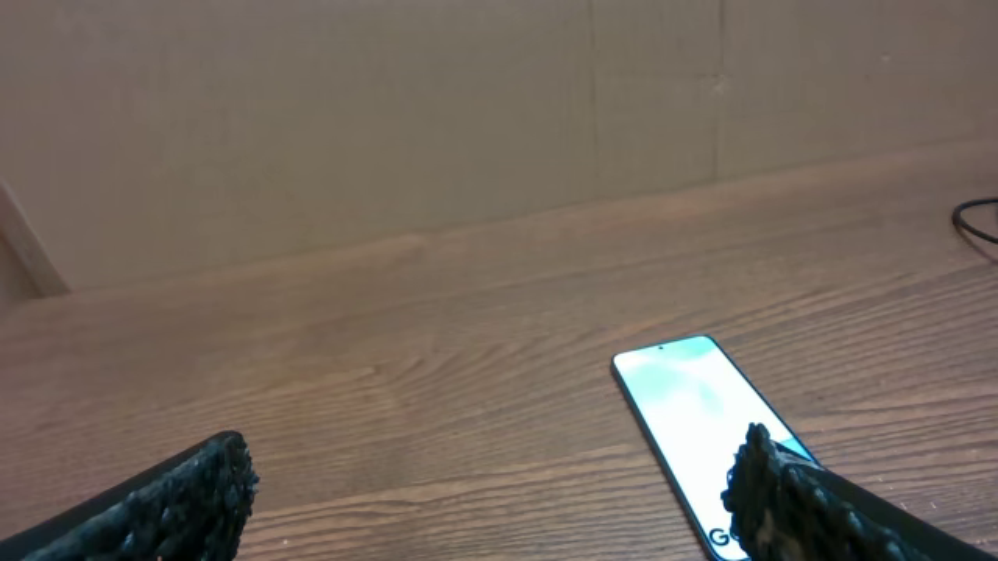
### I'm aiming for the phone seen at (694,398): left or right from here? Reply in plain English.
Right, no doubt.

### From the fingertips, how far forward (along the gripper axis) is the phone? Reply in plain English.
182 millimetres forward.

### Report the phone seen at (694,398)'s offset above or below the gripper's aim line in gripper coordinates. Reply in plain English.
Move the gripper 133 millimetres down.

